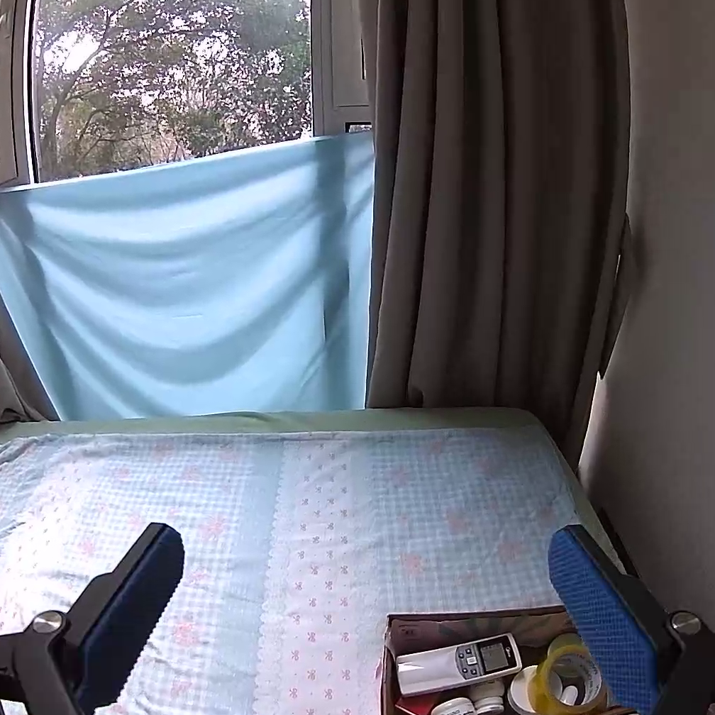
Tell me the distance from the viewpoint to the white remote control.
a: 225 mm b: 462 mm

b

